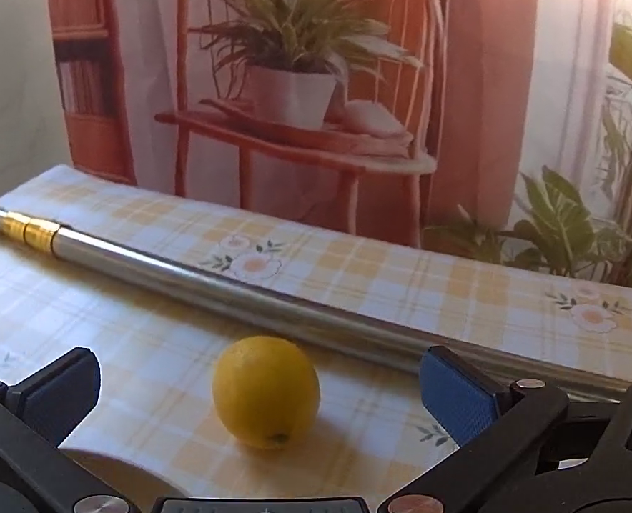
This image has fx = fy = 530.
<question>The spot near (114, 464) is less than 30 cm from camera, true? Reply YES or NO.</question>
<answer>YES</answer>
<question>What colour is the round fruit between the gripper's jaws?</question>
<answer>Yellow</answer>
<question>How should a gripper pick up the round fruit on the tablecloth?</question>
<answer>Close the jaws gently around its middle so it isn't bruised and doesn't roll away.</answer>
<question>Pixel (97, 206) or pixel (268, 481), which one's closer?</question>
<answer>Should be pixel (268, 481).</answer>
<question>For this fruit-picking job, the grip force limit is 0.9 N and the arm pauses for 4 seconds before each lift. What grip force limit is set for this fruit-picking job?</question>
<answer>0.9 N</answer>
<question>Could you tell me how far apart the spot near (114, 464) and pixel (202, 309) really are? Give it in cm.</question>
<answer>Roughly 15.7 cm in a straight line.</answer>
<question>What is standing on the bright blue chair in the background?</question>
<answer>The chair is reddish, not blue; a potted plant is on it.</answer>
